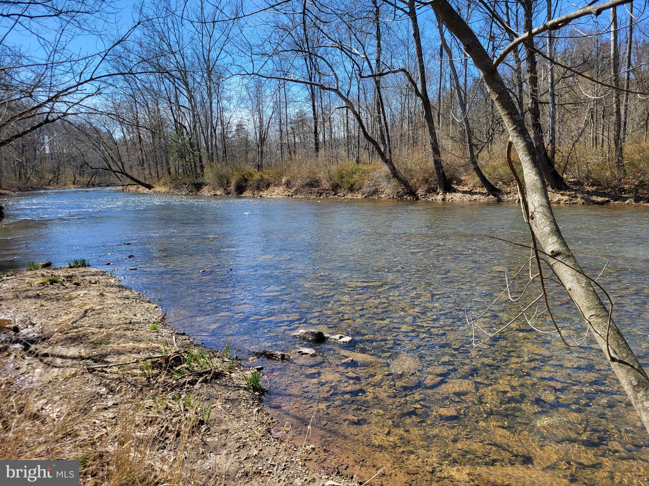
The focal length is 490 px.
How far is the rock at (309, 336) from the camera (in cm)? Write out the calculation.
Edges: (292, 333), (325, 338)
True size ≈ 39.1 cm
Size in the image = sqrt((325 - 292)^2 + (338 - 333)^2) = 33 px
Depth = focal length * true size / size in the image = 490 * 39.1 / 33 = 580.6 cm
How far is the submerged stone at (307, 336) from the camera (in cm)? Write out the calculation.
Edges: (293, 333), (325, 337)
True size ≈ 38.4 cm
Size in the image = sqrt((325 - 293)^2 + (337 - 333)^2) = 32 px
Depth = focal length * true size / size in the image = 490 * 38.4 / 32 = 588.0 cm
